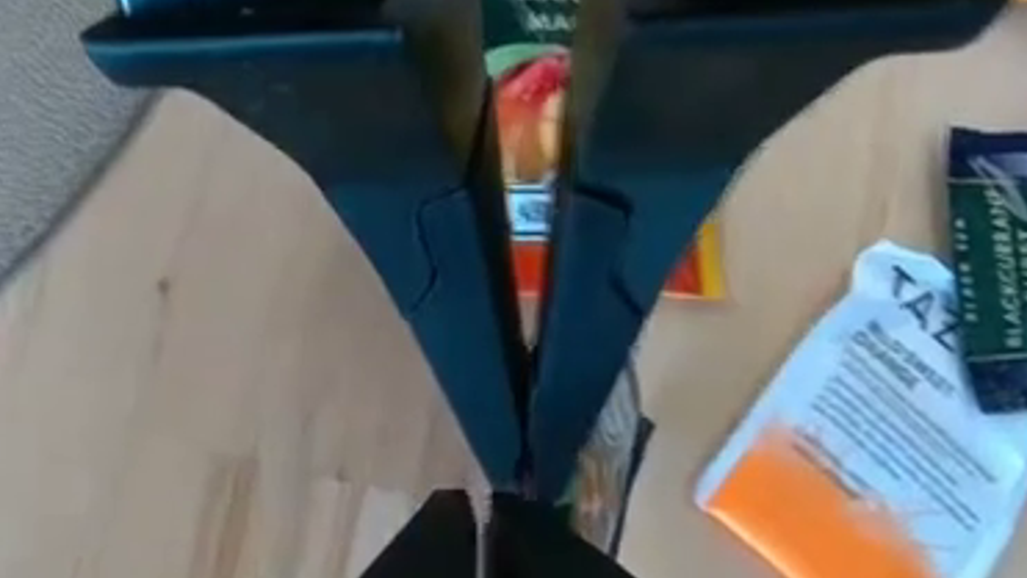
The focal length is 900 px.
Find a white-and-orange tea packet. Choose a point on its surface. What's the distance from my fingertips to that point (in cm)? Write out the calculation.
Where the fingertips would meet: at (494, 543), depth: about 11.0 cm
White-and-orange tea packet: at (867, 479), depth: about 19.6 cm
Forward = object depth - fingertip depth = 19.6 - 11.0 = 8.6 cm
Right of the fingertips: about 9.0 cm
Down from the fingertips: about 0.1 cm
Distance = sqrt(forward^2 + right^2 + down^2) = sqrt(8.6^2 + 9.0^2 + 0.1^2) = 12.4 cm
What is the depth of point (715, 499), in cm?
19.1
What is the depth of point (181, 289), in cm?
17.6
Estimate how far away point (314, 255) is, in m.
0.18
